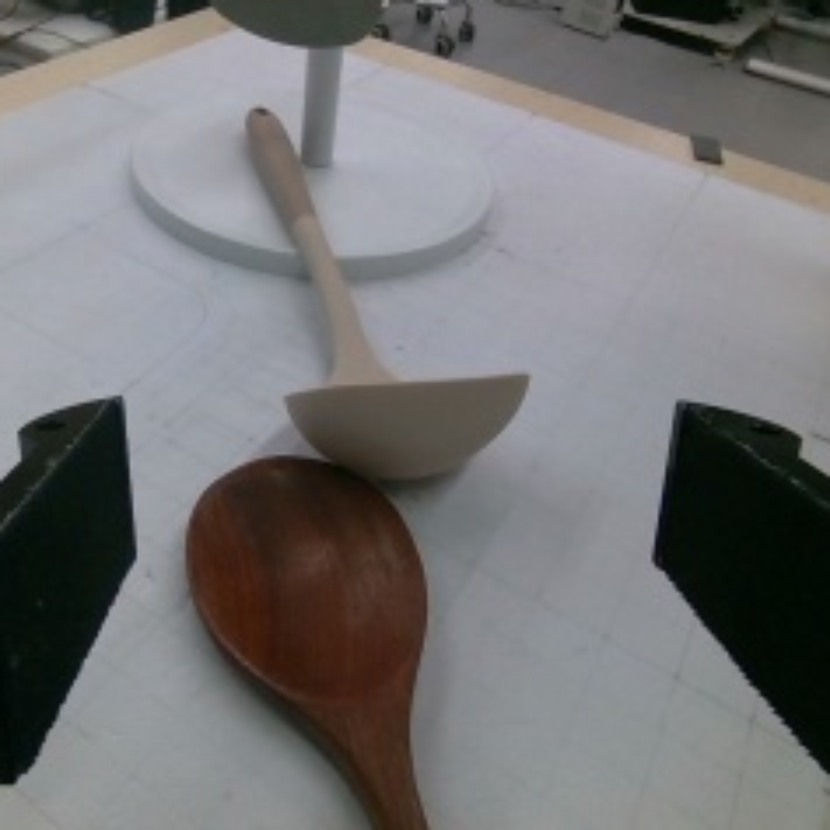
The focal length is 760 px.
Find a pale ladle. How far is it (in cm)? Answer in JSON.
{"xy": [397, 429], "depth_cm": 24.6}
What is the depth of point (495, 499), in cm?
28.5
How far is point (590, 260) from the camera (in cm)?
41.5
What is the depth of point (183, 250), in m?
0.382
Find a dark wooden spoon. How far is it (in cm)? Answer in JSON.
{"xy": [302, 558], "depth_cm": 25.1}
